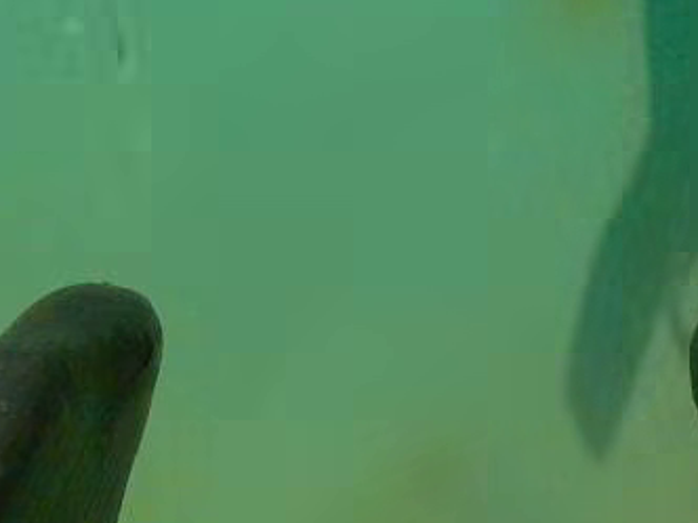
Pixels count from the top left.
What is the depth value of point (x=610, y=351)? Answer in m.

Point (x=610, y=351) appears at a camera distance of 0.229m.

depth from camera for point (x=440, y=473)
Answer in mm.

Relative to the camera, point (x=440, y=473) sits at a depth of 215mm.

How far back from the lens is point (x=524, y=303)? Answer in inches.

From the viewpoint of this photo, point (x=524, y=303) is 8.0in away.

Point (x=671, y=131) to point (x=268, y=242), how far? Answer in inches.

The estimated distance from point (x=268, y=242) to point (x=671, y=131) is 4.0in.

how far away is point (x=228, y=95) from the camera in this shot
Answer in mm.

From where the picture was taken, point (x=228, y=95) is about 143mm away.

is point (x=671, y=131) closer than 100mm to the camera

no

